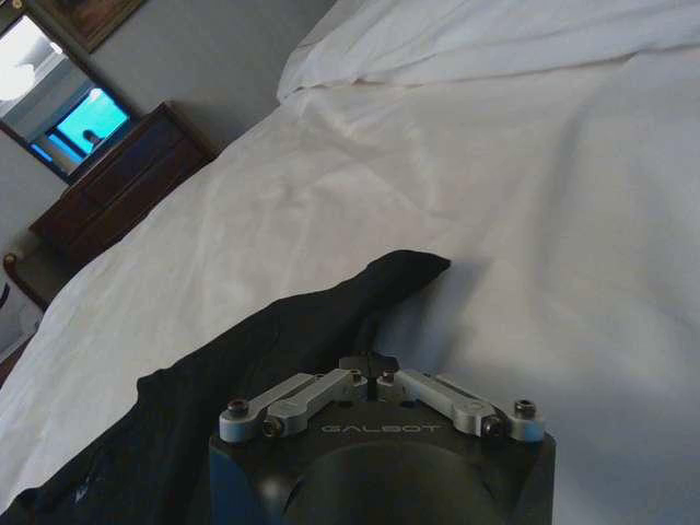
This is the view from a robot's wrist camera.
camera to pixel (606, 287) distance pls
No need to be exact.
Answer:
200 mm
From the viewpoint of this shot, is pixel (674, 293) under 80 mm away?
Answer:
no
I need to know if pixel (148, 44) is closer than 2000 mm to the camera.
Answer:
no
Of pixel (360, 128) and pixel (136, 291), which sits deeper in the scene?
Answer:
pixel (136, 291)
